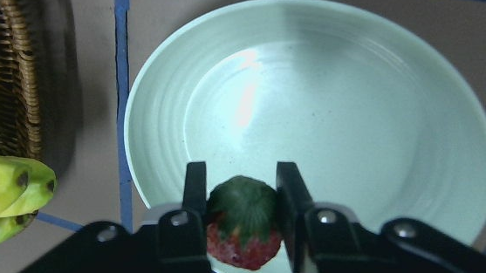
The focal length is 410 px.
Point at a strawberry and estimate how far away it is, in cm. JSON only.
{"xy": [244, 237], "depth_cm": 13.2}
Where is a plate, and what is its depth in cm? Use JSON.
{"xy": [320, 85], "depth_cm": 21.9}
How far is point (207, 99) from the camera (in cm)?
24.2
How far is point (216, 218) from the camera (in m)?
0.136
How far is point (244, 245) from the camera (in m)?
0.132
